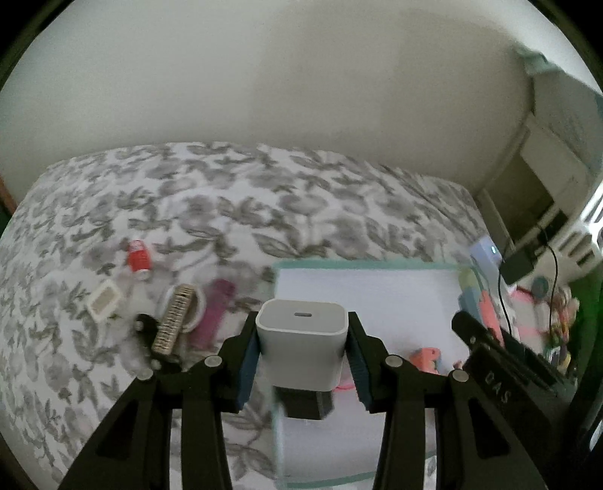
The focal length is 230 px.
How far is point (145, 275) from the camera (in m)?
0.245
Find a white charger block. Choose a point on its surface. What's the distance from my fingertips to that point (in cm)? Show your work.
Where the fingertips would meet: at (299, 319), depth ≈ 13.1 cm
White charger block: at (301, 348), depth ≈ 9.8 cm
Forward = object depth − fingertip depth = 9.8 − 13.1 = -3.3 cm
Right of the fingertips ≈ 0.1 cm
Down from the fingertips ≈ 0.5 cm
Total distance = √(forward² + right² + down²) = √((-3.3)² + 0.1² + 0.5²) = 3.3 cm
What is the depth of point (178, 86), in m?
0.325
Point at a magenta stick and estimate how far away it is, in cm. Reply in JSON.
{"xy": [214, 313], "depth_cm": 22.9}
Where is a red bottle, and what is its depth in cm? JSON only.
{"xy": [138, 258], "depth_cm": 23.7}
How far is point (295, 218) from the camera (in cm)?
31.7
